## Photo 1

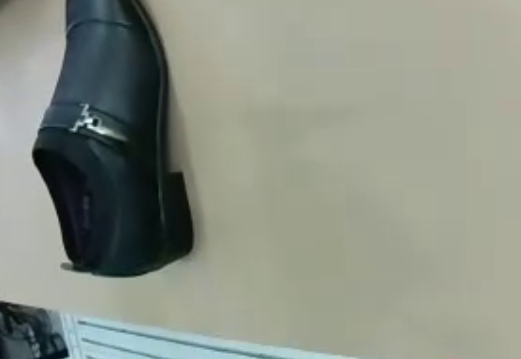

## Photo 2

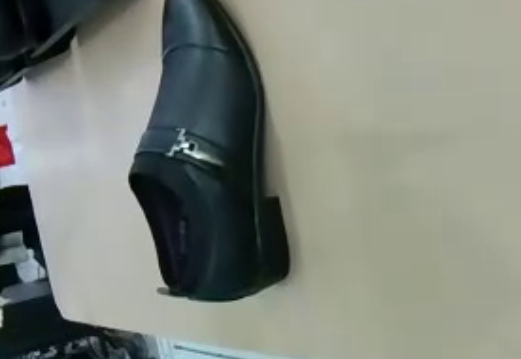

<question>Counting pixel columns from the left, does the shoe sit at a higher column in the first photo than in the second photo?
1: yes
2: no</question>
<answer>2</answer>
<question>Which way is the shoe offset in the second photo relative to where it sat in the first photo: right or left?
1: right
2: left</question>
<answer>1</answer>
